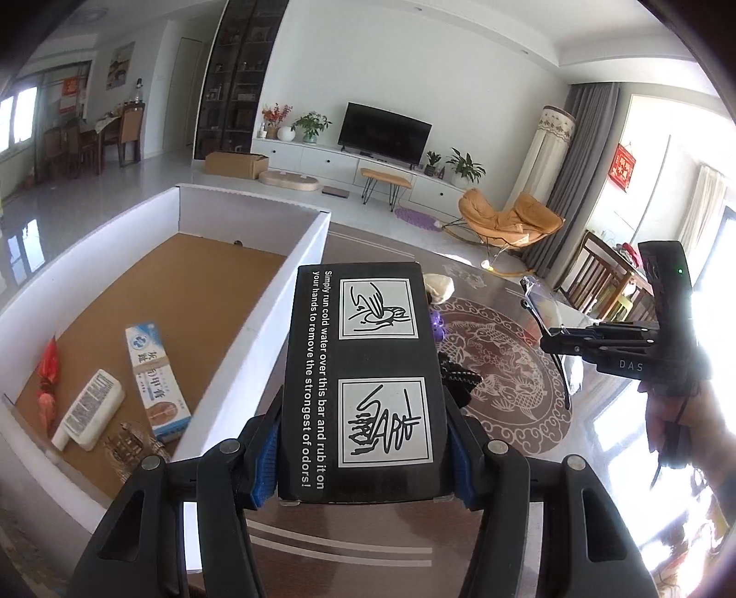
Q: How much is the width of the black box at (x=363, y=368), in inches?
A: 2.2in
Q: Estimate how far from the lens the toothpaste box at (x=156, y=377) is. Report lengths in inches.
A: 8.4in
